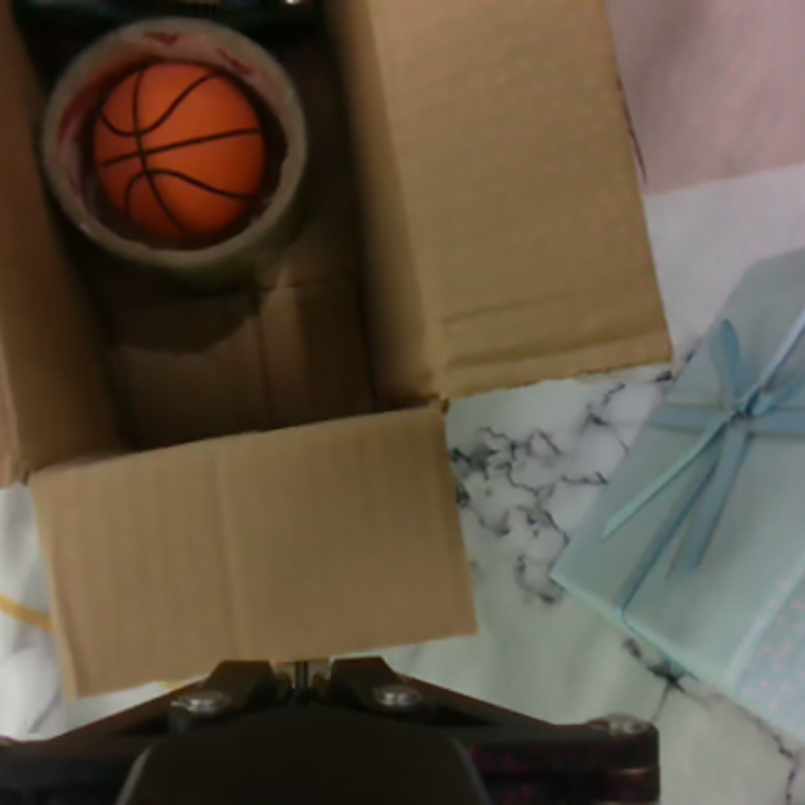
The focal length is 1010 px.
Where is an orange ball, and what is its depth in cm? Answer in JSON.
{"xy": [175, 130], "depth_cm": 33.9}
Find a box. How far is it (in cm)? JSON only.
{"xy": [247, 544], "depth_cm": 25.2}
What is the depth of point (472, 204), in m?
0.244
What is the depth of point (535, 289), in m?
0.238
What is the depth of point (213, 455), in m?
0.253
